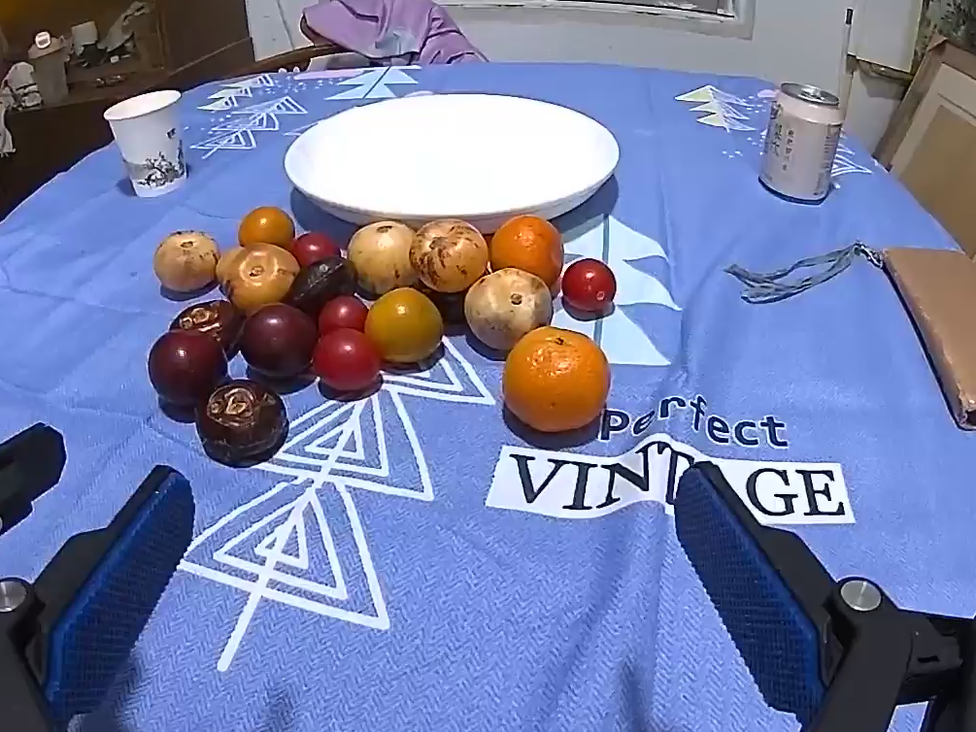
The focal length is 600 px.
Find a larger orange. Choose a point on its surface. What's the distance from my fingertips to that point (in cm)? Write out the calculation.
Where the fingertips would meet: at (441, 466), depth ~ 12.9 cm
Larger orange: at (558, 373), depth ~ 24.2 cm
Ahead = object depth - fingertip depth = 24.2 - 12.9 = 11.3 cm
Right of the fingertips ~ 4.9 cm
Down from the fingertips ~ -0.7 cm
Straight-line distance = sqrt(ahead**2 + right**2 + down**2) = sqrt(11.3**2 + 4.9**2 + (-0.7)**2) = 12.3 cm
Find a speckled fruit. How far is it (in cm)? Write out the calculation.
Location: (445, 249)
Edges: (410, 255), (488, 255)
Apparent size = 488 - 410 = 78 px
True size ~ 3.9 cm
Distance from the camera = focal length * true size / apparent size = 600 * 3.9 / 78 = 30.0 cm
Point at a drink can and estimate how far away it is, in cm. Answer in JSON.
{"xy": [807, 114], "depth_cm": 39.4}
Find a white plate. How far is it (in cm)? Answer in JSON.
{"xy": [478, 157], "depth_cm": 49.7}
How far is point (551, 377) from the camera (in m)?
0.24
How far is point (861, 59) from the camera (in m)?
1.21
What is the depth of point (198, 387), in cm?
26.5
